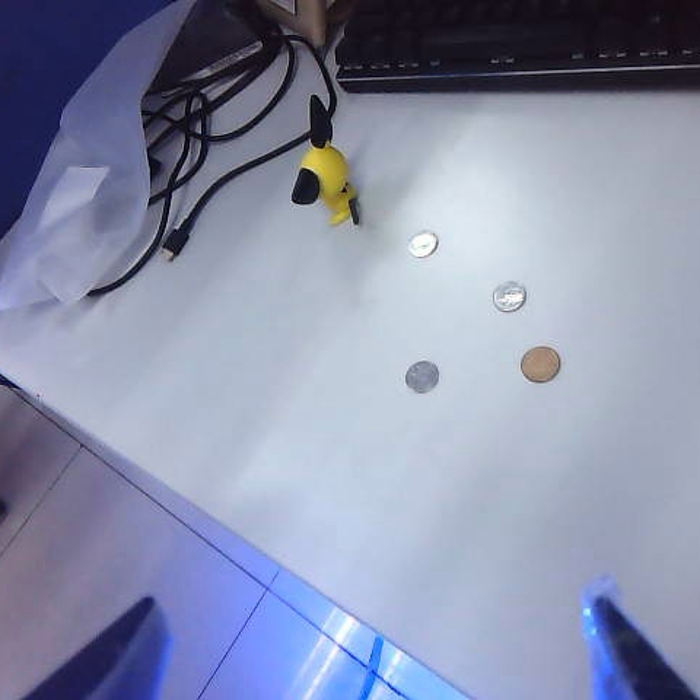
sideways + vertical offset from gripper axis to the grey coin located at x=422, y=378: left 0.005 m / down 0.121 m
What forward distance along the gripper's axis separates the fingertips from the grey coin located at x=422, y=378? 0.236 m
